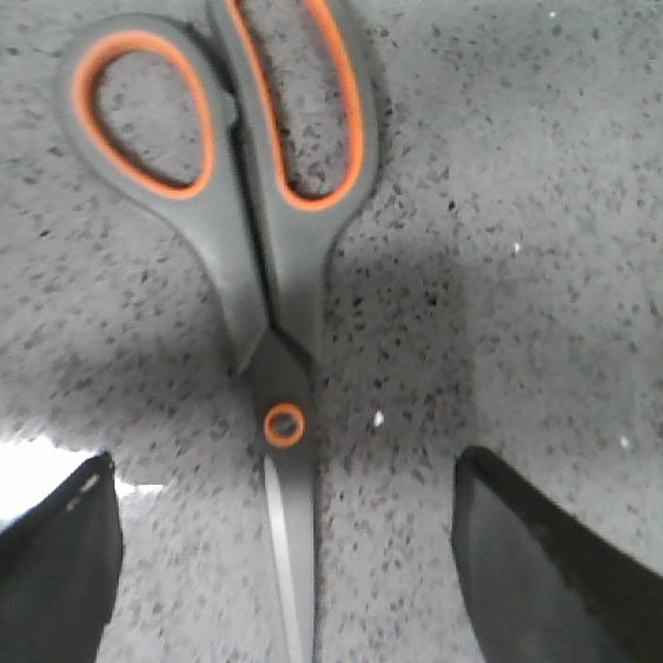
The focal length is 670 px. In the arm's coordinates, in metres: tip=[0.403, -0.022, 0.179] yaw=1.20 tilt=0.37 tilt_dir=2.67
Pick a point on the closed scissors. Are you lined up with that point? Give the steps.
Closed scissors: pixel (254, 207)
Where the gripper would land: (278, 440)
Offset right in the image: about -0.004 m
Offset up in the image: about 0.061 m
Image right, in the arm's axes = (cos(yaw), sin(yaw)) = (cos(1.20), sin(1.20)) = (0.362, 0.932)
Image up, in the arm's axes = (-sin(yaw), cos(yaw)) = (-0.932, 0.362)
Move = offset right * image right + offset up * image up = -0.004 * (0.362, 0.932) + 0.061 * (-0.932, 0.362) = (-0.058, 0.018) m
New position = tip + move = (0.403, -0.022) + (-0.058, 0.018) = (0.345, -0.004) m
Distance to move = sqrt((-0.058)^2 + 0.018^2) = 0.061 m
Lined up (within 0.02 m)? 0.061 >= 0.02, so no
